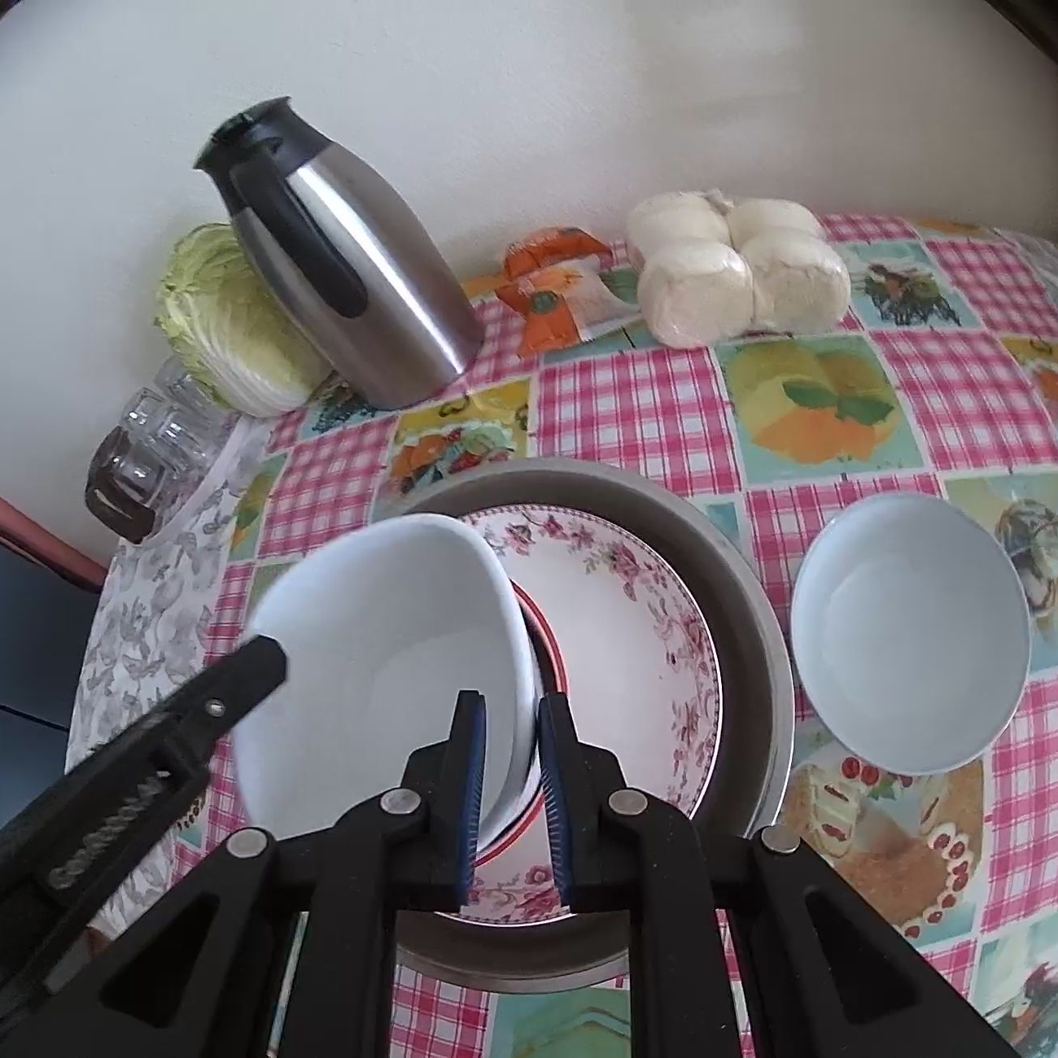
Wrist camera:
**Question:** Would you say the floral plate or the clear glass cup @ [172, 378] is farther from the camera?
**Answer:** clear glass cup

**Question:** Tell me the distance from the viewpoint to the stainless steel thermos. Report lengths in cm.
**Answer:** 26.3

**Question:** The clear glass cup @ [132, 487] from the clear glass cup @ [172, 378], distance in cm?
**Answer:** 14.2

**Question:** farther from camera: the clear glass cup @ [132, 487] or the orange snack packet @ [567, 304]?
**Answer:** clear glass cup

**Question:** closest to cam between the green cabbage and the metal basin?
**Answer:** metal basin

